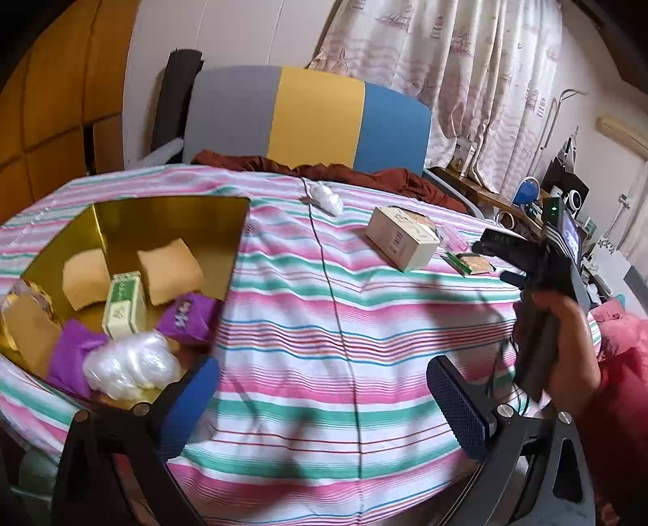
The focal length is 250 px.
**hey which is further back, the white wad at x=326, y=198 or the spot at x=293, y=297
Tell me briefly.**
The white wad at x=326, y=198 is farther.

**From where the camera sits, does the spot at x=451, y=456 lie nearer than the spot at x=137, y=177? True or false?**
True

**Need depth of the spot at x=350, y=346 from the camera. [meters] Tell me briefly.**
The depth is 0.220m.

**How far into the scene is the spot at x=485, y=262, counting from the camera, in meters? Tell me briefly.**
0.396m.

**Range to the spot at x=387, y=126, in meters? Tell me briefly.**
Roughly 0.946m.

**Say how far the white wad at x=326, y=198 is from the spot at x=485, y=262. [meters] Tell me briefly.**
~0.320m

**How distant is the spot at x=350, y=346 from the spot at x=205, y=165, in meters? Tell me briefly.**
Straight line: 0.497m.

